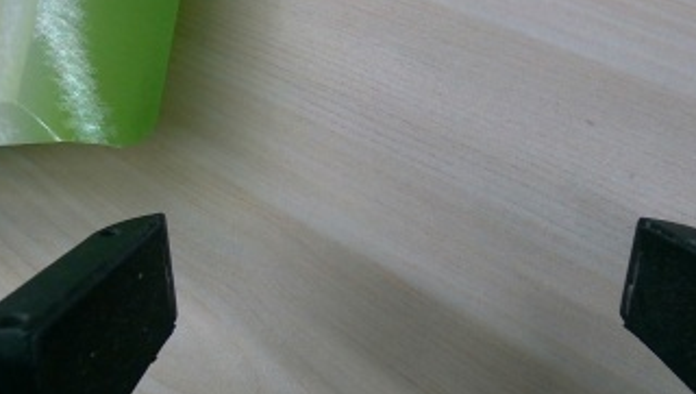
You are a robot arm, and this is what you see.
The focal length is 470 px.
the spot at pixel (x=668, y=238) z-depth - 77 mm.
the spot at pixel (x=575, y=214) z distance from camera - 123 mm.
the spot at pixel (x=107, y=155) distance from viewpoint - 163 mm.
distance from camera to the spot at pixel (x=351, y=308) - 130 mm.
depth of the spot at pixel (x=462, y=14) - 146 mm.
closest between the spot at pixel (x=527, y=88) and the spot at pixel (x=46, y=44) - The spot at pixel (x=46, y=44).
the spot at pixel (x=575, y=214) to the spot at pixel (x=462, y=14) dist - 69 mm.
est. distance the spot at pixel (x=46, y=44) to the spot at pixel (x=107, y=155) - 55 mm.
